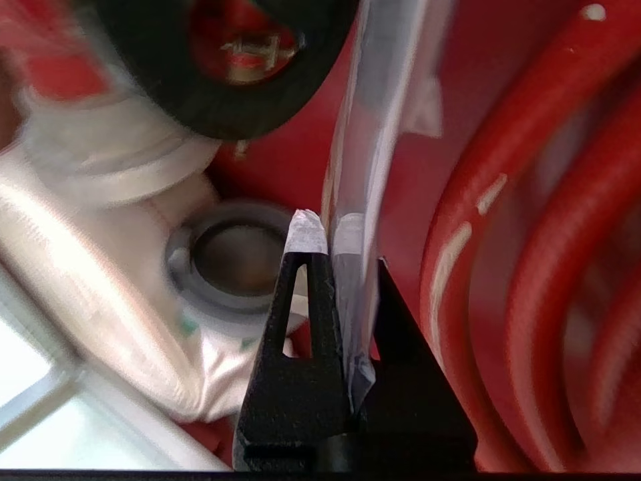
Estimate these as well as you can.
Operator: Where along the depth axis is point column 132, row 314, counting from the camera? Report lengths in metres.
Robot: Around 0.279 metres.
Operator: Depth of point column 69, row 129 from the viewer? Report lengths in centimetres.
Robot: Around 18.1 centimetres.
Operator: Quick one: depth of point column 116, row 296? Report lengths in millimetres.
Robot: Around 270 millimetres.
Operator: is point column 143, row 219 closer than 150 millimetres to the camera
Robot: No.
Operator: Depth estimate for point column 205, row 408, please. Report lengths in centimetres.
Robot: Around 37.3 centimetres.
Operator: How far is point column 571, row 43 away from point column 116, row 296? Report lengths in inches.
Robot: Around 10.4 inches.
